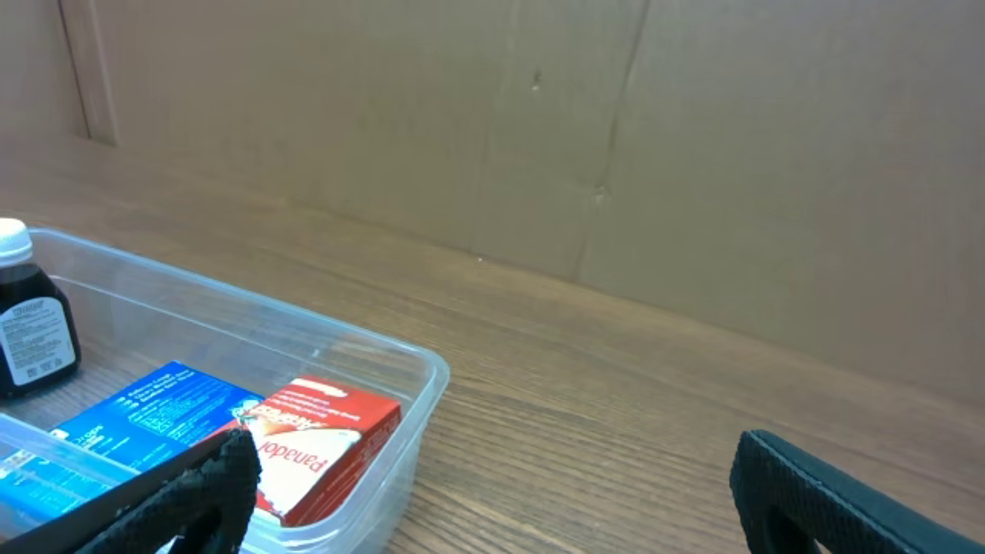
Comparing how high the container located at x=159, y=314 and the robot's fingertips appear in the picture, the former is higher.
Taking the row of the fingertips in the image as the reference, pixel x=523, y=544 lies below it.
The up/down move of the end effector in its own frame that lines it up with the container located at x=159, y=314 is 9.2 cm down.
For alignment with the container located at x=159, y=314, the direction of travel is left.
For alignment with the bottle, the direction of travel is left.
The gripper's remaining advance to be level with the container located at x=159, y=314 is 21.9 cm.
